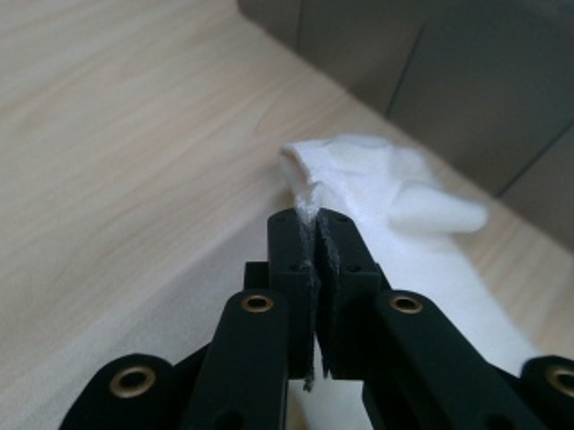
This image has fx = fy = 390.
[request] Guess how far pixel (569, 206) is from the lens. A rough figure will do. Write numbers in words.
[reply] One hundred forty-three millimetres.
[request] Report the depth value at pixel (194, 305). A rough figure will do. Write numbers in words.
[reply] One hundred twenty-seven millimetres.
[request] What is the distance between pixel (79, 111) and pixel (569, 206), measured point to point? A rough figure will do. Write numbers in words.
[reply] One hundred ninety-eight millimetres.
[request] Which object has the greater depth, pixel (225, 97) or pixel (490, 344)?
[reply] Pixel (225, 97).
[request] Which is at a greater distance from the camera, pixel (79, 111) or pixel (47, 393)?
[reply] Pixel (79, 111).
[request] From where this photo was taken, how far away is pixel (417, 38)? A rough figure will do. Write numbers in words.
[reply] One hundred forty-five millimetres.
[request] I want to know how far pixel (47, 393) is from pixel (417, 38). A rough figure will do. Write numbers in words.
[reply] One hundred sixty-nine millimetres.
